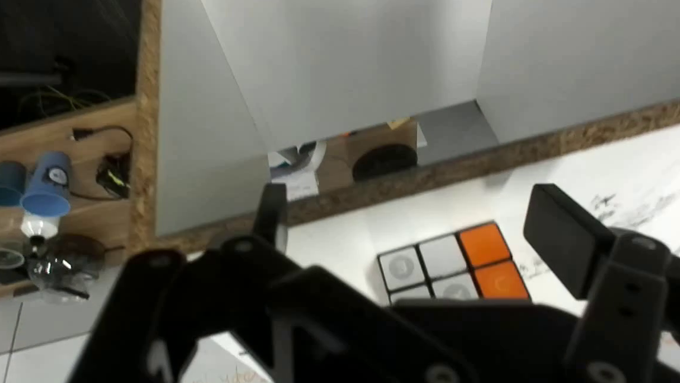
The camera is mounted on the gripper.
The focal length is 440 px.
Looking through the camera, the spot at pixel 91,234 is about 44.1 inches away.
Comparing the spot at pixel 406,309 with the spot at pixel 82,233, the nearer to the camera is the spot at pixel 406,309.
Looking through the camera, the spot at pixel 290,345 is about 3.6 inches away.
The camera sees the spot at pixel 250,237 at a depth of 4.6 inches.
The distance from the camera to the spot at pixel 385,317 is 3.1 inches.
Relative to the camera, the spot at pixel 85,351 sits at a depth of 3.1 inches.
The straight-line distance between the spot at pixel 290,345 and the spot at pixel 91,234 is 47.6 inches.
